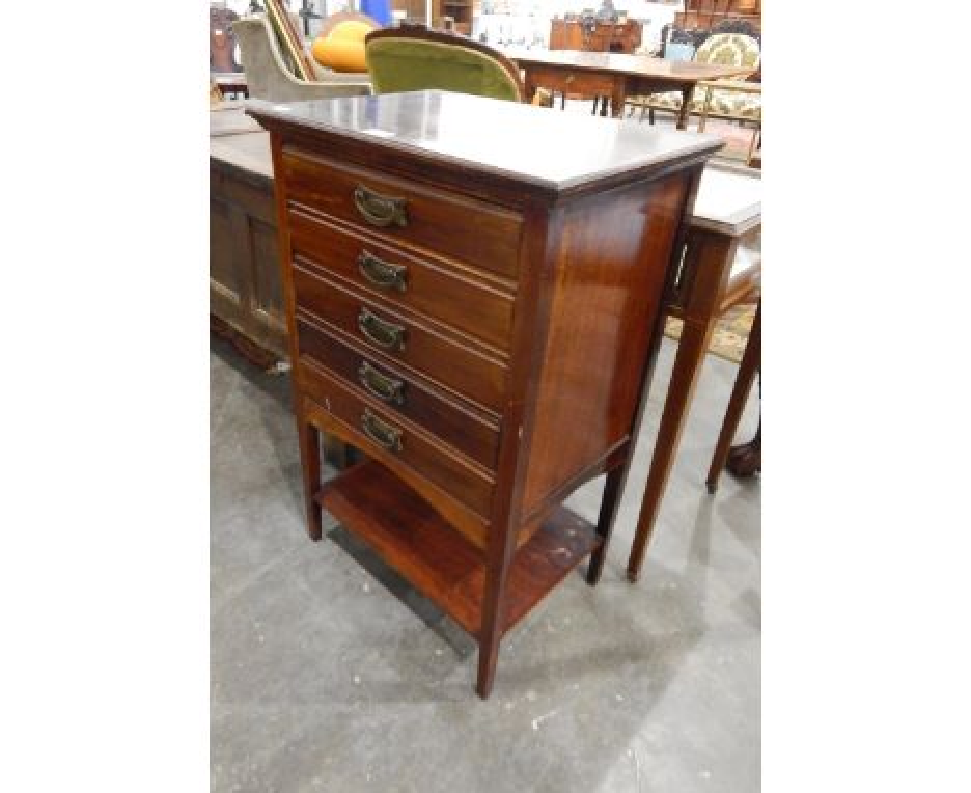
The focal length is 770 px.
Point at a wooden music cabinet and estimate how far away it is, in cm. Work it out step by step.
Pixel: (474, 329)
Edges: (469, 96), (482, 694)
Apparent span = √((482 − 469)² + (694 − 96)²) = 598 px
Real span ≈ 94.6 cm
Distance from the camera = focal length × real span / apparent span = 770 × 94.6 / 598 = 121.8 cm
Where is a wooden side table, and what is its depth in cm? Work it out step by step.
Pixel: (702, 312)
Edges: (631, 578), (739, 171)
Apparent span = √((739 − 631)² + (578 − 171)²) = 421 px
Real span ≈ 73.5 cm
Distance from the camera = focal length × real span / apparent span = 770 × 73.5 / 421 = 134.4 cm
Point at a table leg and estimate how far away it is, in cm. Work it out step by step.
Pixel: (681, 378)
Edges: (631, 578), (718, 237)
Apparent span = √((718 − 631)² + (578 − 237)²) = 352 px
Real span ≈ 62.3 cm
Distance from the camera = focal length × real span / apparent span = 770 × 62.3 / 352 = 136.3 cm
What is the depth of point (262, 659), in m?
1.517
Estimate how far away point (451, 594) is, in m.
1.495
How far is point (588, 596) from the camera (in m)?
1.711
